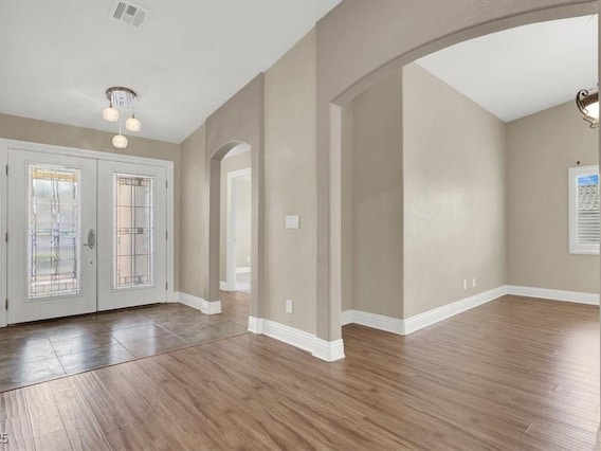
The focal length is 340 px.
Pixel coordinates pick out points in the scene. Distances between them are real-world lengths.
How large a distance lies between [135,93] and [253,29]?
176 centimetres

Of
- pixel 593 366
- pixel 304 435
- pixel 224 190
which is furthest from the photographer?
pixel 224 190

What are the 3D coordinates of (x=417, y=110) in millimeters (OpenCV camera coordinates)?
(1507, -1485, 4438)

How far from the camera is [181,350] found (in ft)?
11.4

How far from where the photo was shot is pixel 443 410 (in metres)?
2.39

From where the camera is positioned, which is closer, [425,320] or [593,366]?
[593,366]

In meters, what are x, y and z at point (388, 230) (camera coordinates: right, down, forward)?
(1.10, 0.06, 4.30)

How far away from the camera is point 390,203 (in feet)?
14.0

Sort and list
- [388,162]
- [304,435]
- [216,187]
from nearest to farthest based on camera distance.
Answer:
[304,435], [388,162], [216,187]

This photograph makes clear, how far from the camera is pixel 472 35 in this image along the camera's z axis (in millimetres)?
2382

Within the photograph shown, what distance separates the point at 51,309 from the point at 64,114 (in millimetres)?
2690

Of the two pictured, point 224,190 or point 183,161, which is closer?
point 183,161

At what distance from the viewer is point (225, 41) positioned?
11.5 feet

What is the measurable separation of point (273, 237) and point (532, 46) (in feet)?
12.9

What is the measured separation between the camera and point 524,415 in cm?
235

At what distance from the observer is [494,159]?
21.5 feet

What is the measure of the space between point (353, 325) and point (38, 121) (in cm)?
509

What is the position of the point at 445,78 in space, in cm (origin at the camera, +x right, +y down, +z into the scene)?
(209, -211, 496)

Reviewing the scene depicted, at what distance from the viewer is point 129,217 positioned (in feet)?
17.3

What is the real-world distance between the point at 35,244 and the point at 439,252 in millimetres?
5548

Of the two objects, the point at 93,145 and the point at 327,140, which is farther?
the point at 93,145

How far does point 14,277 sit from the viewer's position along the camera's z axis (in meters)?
4.26

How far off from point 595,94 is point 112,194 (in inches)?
225
